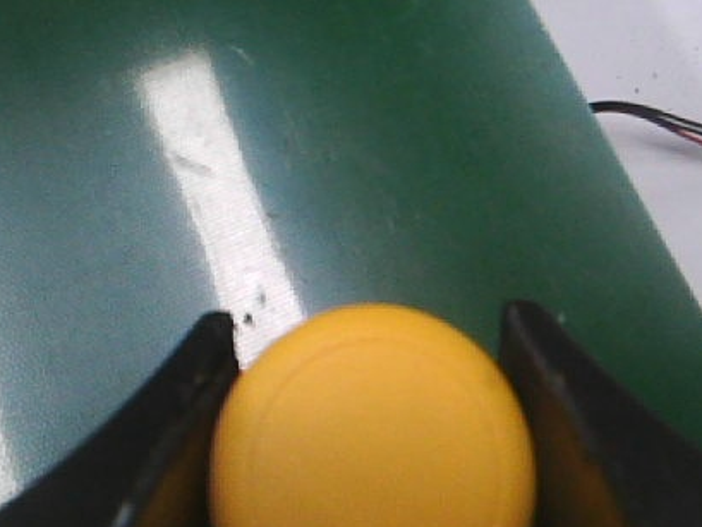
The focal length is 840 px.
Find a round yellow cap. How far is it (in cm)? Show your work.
Pixel: (375, 450)
Opposite edges: (215, 439), (529, 439)
Apparent span = 529 - 215 = 314 px
True span ≈ 3.6 cm
Depth = focal length · true span / apparent span = 840 · 3.6 / 314 = 9.6 cm
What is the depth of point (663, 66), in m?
0.277
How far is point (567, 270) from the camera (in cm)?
18.0
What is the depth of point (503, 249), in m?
0.181
